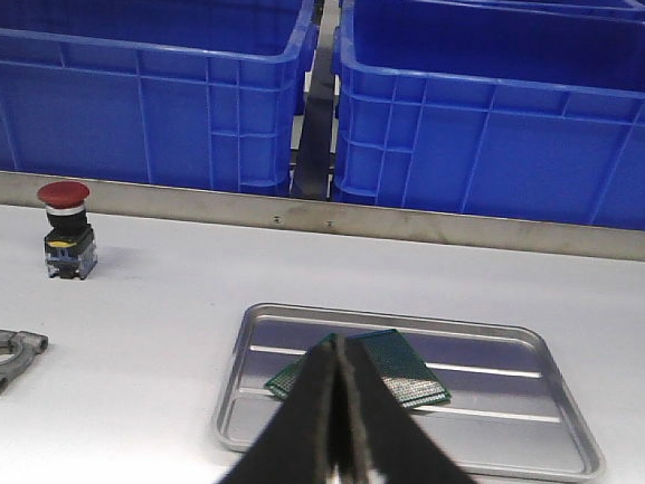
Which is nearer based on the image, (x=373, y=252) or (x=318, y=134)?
(x=373, y=252)

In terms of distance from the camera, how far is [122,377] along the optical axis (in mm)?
375

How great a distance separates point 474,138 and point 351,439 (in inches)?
19.42

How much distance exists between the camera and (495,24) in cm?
76.6

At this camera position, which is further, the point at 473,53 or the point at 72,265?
the point at 473,53

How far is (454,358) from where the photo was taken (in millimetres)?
421

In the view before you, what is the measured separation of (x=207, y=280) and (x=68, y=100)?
226 mm

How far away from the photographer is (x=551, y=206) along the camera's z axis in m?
0.577

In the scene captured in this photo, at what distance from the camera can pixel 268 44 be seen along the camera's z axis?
78.8cm

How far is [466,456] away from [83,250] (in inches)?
13.33

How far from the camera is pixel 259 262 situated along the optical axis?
1.729ft

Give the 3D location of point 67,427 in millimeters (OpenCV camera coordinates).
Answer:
(-152, 111, 335)

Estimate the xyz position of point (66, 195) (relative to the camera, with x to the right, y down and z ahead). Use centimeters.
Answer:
(-20.5, -3.8, 44.5)

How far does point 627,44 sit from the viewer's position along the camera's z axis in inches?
30.14

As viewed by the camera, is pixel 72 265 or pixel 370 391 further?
pixel 72 265

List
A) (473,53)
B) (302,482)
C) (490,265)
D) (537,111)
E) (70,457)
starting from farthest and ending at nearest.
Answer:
(473,53)
(490,265)
(537,111)
(70,457)
(302,482)

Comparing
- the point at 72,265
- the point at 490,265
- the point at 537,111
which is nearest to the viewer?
the point at 72,265

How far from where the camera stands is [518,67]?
79.8cm

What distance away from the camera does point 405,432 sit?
79 millimetres

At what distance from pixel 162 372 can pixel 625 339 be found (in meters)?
0.374

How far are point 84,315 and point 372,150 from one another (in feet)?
0.994

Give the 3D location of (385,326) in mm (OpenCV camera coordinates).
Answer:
(51, 69, 447)

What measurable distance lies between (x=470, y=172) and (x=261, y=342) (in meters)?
0.282
